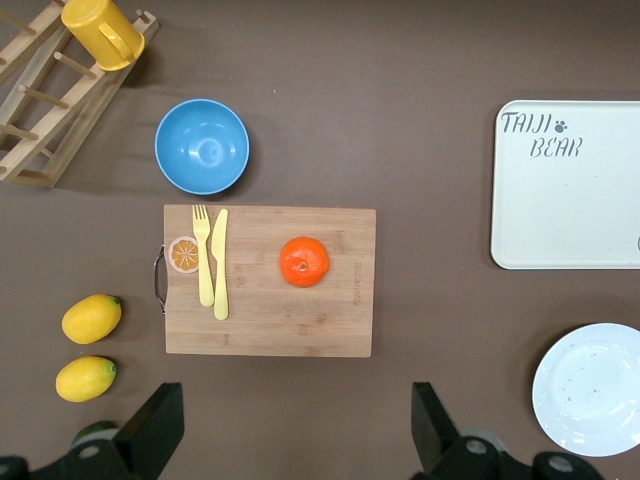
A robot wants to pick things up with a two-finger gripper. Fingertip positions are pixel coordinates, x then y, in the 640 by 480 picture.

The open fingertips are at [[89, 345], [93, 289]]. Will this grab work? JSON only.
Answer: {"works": true}

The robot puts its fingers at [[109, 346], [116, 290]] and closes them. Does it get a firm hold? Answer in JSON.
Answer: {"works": false, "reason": "slips"}

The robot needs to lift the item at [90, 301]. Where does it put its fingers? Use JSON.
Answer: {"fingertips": [[82, 293], [109, 341]]}

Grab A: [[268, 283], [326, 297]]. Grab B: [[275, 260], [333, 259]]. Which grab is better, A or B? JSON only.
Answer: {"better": "B", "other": "slips"}

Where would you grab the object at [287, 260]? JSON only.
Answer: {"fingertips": [[275, 253], [334, 267]]}

